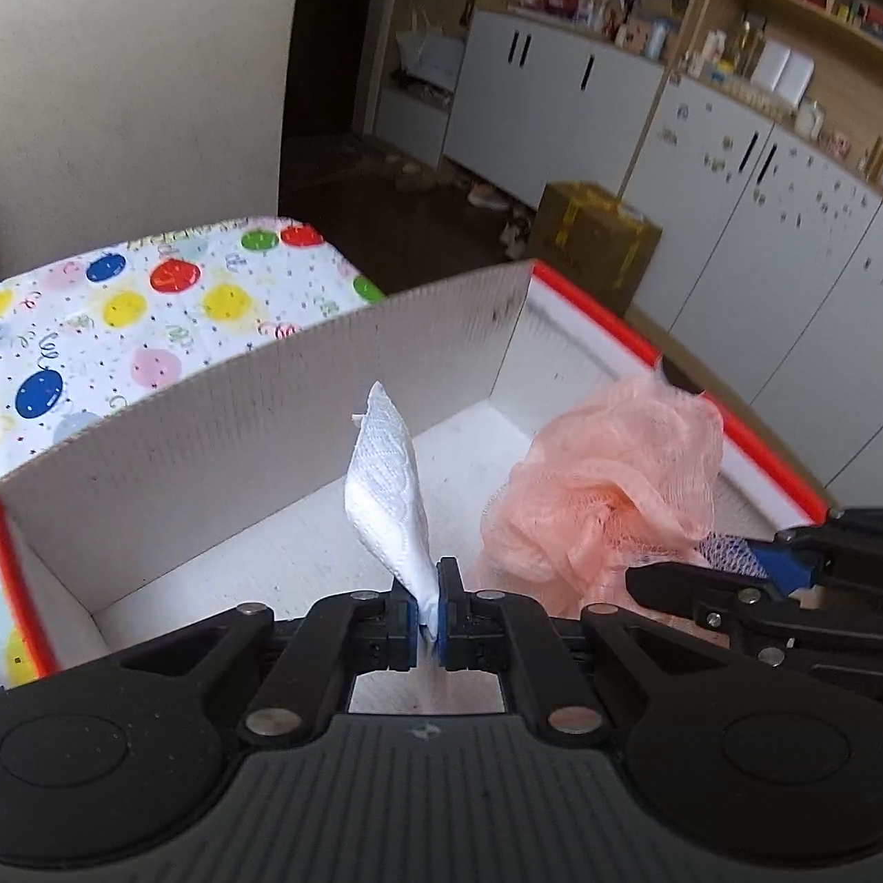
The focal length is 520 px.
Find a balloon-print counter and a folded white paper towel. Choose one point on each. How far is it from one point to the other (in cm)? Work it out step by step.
Balloon-print counter: pixel (17, 332), depth ~ 30.1 cm
Folded white paper towel: pixel (386, 494), depth ~ 14.0 cm
Gap across the image ~ 32.1 cm
Depth gap = 30.1 - 14.0 = 16.1 cm
Total distance = sqrt(gap across the image**2 + depth gap**2) = sqrt(32.1**2 + 16.1**2) = 35.9 cm
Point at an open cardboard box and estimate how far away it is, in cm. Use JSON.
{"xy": [265, 408], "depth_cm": 20.2}
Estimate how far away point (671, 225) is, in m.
1.502
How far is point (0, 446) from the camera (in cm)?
24.3
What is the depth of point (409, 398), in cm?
27.3
